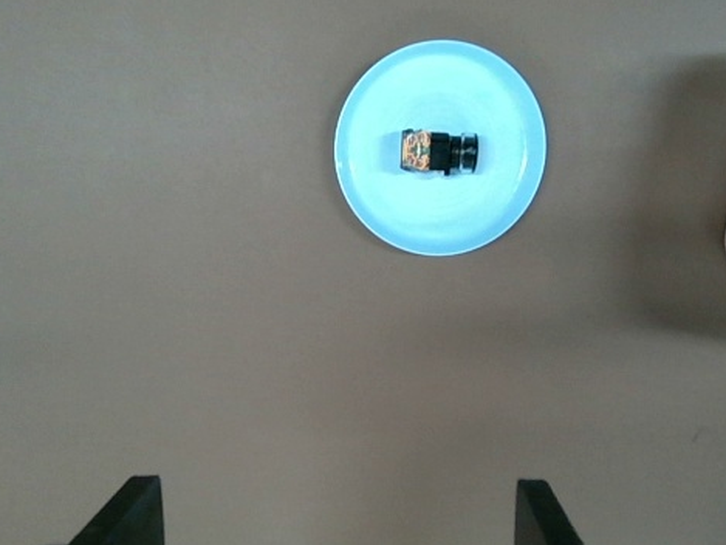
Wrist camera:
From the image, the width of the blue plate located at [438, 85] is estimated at nineteen centimetres.
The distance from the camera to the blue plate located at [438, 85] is fifty-three centimetres.
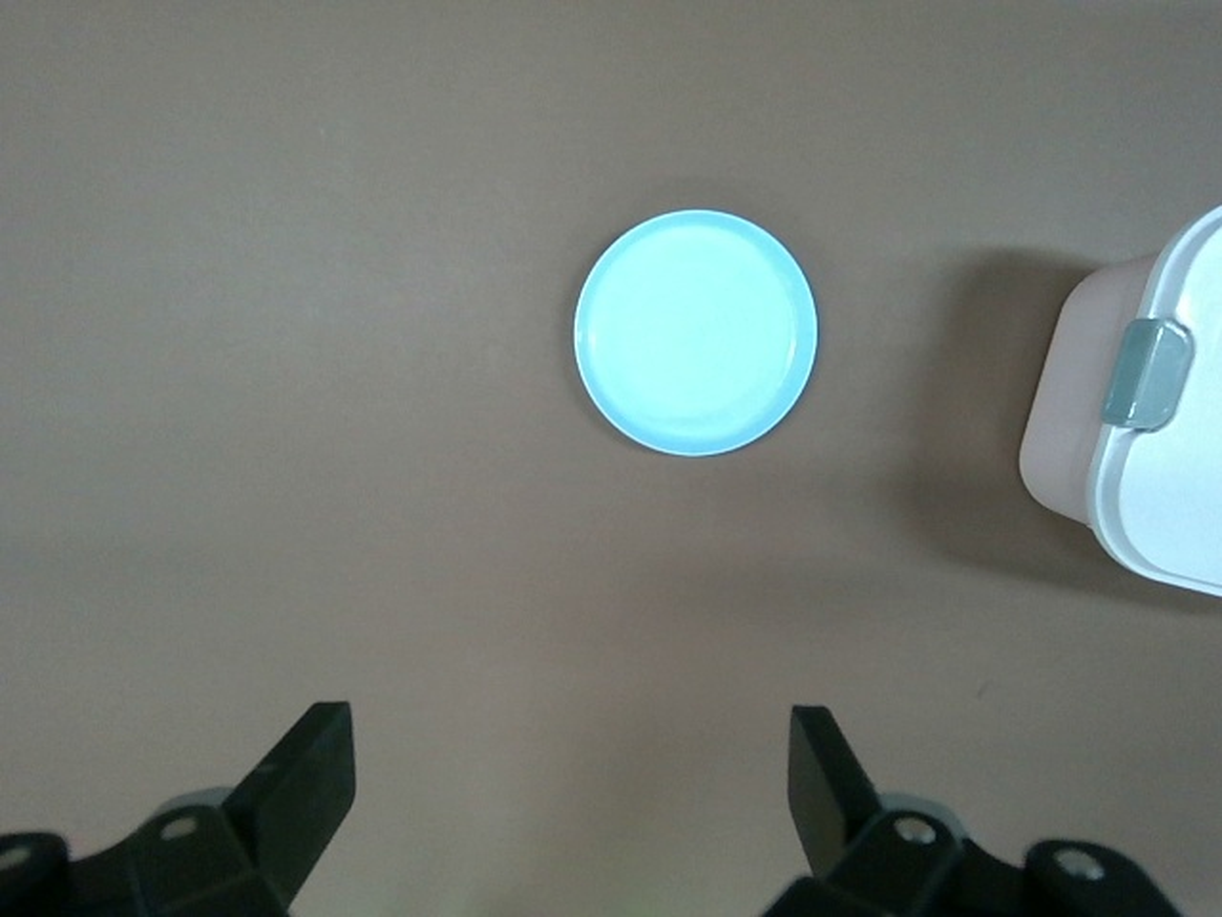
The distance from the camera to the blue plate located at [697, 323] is fifty-eight centimetres.
